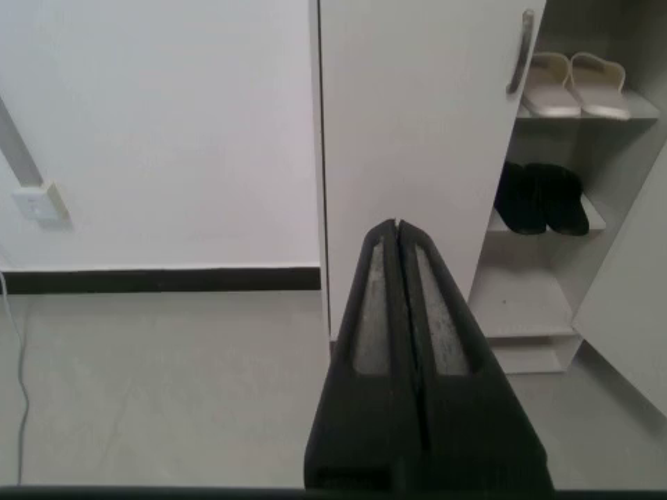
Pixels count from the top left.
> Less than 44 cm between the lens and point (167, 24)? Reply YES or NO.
NO
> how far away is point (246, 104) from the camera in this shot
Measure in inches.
About 31.4 in
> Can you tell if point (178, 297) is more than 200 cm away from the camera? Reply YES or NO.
NO
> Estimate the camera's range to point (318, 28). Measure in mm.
About 455 mm
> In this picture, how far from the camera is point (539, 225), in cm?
About 72.1 cm
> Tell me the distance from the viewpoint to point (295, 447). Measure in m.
About 0.816 m
